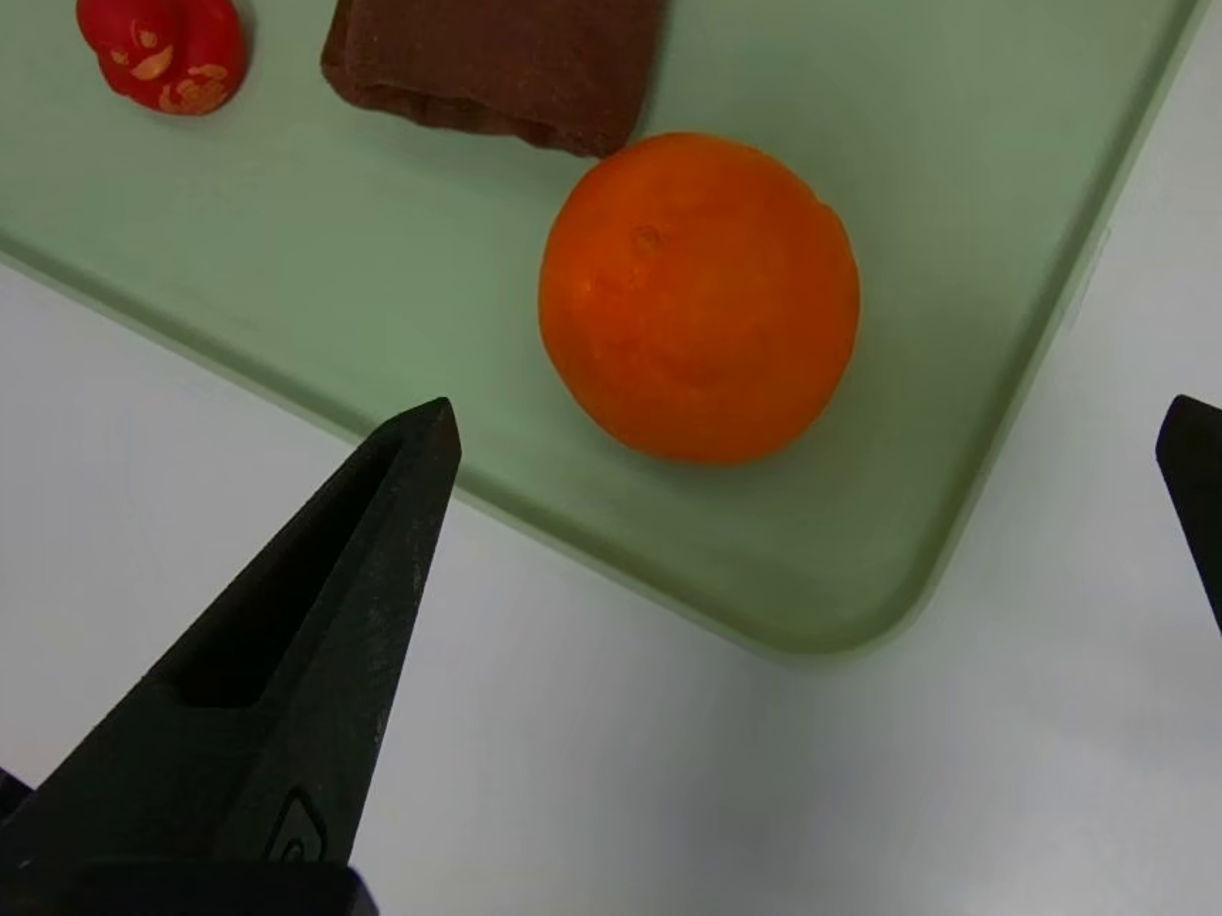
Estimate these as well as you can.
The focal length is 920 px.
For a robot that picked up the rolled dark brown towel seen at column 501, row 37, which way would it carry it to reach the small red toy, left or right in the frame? Left.
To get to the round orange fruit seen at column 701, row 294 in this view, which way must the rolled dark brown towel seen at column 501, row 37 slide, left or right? Right.
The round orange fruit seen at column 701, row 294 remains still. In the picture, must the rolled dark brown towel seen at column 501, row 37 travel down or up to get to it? Down.
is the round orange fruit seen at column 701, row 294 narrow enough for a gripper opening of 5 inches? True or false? True.
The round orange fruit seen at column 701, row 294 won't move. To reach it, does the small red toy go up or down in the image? Down.
